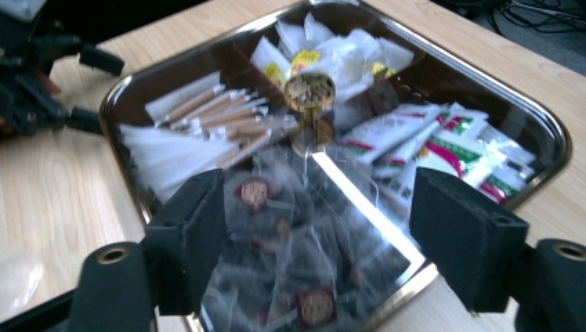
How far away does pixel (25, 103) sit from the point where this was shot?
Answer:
24.5cm
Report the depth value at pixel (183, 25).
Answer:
39.7cm
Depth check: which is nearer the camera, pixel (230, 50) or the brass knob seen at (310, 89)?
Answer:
the brass knob seen at (310, 89)
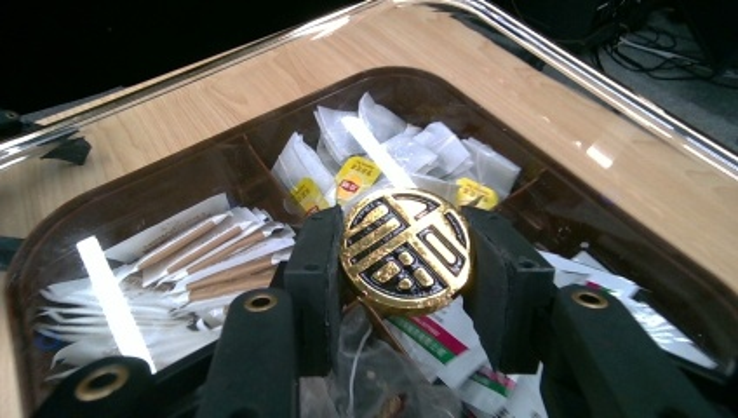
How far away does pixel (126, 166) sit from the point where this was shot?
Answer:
29.1cm
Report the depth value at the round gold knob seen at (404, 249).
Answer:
9.0cm
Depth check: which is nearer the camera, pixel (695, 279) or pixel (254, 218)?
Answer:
pixel (695, 279)
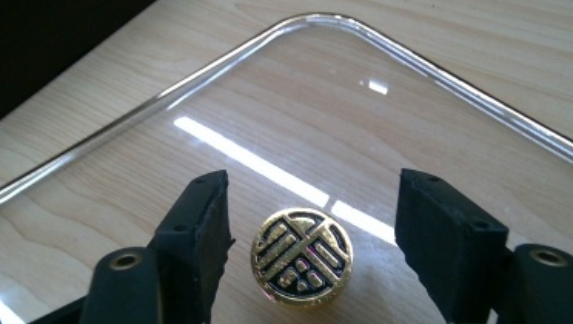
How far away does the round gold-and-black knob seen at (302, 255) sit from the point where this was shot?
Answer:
10.8cm
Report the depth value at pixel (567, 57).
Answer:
18.4cm
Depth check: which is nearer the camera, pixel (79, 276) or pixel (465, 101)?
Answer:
pixel (79, 276)
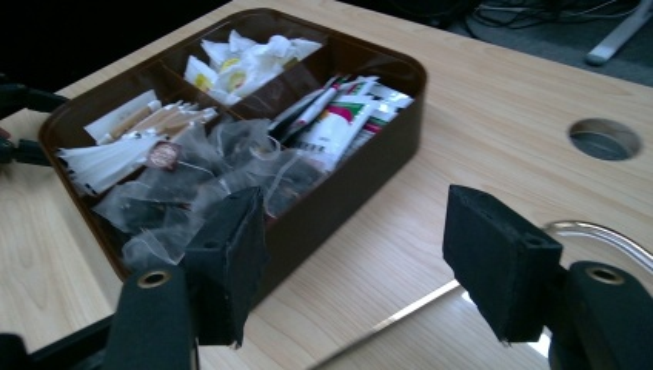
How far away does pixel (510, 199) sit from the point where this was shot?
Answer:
24.8cm
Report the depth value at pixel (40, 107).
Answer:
38.2cm
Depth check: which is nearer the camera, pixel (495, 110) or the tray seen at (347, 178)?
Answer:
the tray seen at (347, 178)
